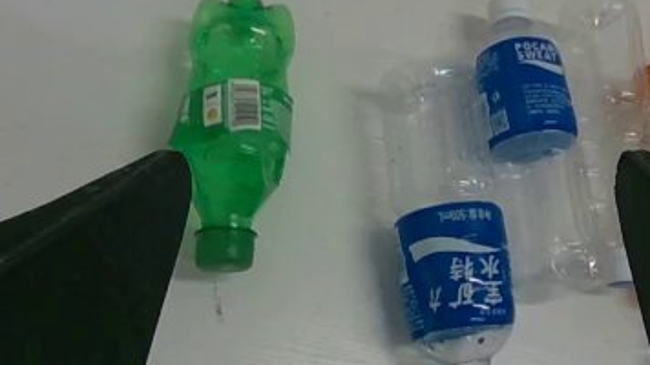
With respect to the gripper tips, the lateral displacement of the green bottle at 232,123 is 9.6 cm left.
